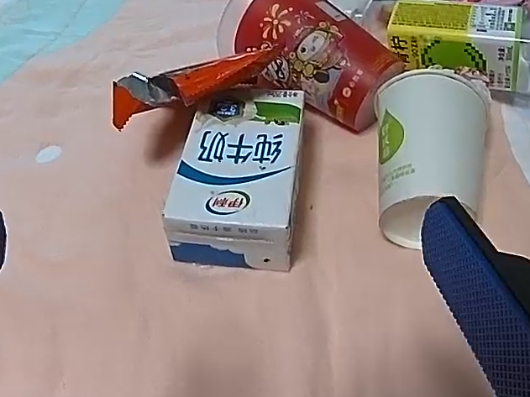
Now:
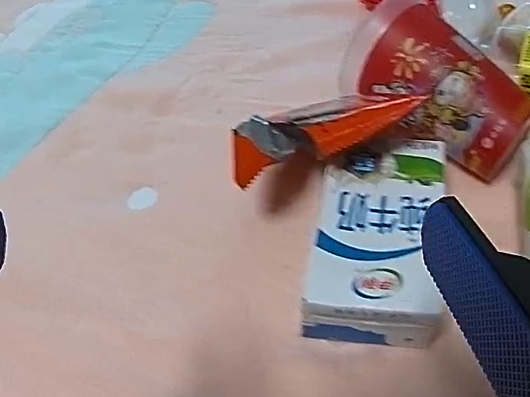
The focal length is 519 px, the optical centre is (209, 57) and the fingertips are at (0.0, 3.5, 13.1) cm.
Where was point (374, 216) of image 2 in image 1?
[232, 150]
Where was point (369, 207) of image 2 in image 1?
[227, 143]
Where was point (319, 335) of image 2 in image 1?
[187, 257]
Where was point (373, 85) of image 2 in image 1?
[246, 47]
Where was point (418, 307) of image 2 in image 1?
[264, 221]
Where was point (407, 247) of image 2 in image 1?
[257, 173]
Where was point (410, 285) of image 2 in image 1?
[256, 203]
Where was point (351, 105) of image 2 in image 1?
[218, 60]
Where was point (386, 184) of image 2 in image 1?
[245, 124]
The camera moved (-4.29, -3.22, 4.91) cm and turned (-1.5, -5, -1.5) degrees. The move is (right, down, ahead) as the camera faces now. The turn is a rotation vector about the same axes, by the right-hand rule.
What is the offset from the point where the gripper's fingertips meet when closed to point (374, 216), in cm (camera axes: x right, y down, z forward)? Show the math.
Same point in image 1: (232, 150)
Lens distortion: too large to triangulate
Estimated depth ≈ 23.1 cm
Right of the camera ≈ 7.9 cm
Down from the camera ≈ 7.6 cm
From the fingertips = (right, down, depth) - fingertips = (7.9, 7.6, 23.1) - (0.0, 3.5, 13.1) = (7.9, 4.1, 10.0) cm
Would closing now pinch that exact spot? no
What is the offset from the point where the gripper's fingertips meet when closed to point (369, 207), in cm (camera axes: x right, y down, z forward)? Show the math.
Same point in image 1: (227, 143)
Lens distortion: too large to triangulate
Estimated depth ≈ 23.6 cm
Right of the camera ≈ 7.8 cm
Down from the camera ≈ 7.3 cm
From the fingertips = (right, down, depth) - fingertips = (7.8, 7.3, 23.6) - (0.0, 3.5, 13.1) = (7.8, 3.8, 10.5) cm
Would closing now pinch that exact spot? no
